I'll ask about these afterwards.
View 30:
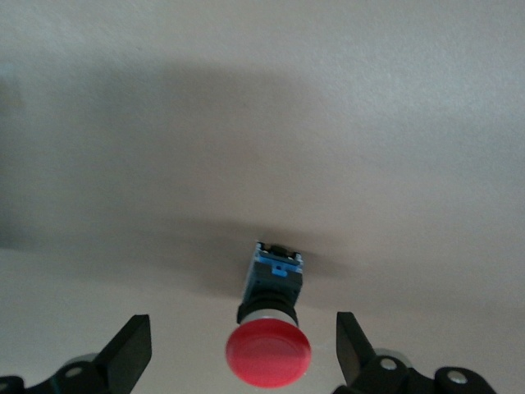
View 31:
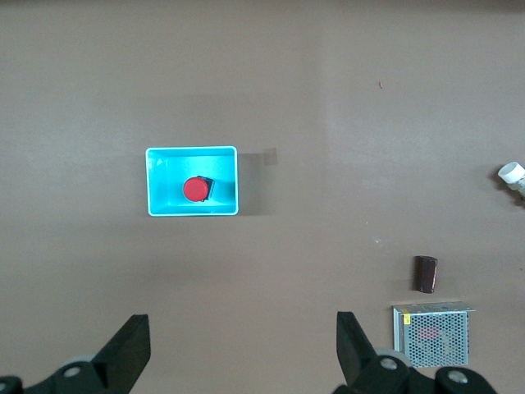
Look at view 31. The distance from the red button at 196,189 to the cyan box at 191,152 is 8.8 cm.
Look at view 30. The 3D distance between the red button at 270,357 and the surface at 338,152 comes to 11.3 cm.
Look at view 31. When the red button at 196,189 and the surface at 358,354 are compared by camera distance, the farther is the red button at 196,189.
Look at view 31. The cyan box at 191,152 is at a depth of 52.3 cm.
